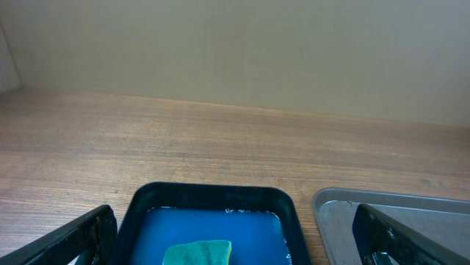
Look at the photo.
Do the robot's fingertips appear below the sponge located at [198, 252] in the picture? No
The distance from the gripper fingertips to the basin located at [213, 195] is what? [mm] Approximately 208 millimetres
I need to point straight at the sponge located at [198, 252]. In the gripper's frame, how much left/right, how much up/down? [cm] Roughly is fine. Left 3 centimetres, down 13 centimetres
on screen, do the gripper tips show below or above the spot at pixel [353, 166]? Below
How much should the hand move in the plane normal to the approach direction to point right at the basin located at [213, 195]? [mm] Left 27 millimetres, down 128 millimetres
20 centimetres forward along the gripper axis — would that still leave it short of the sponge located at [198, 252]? No
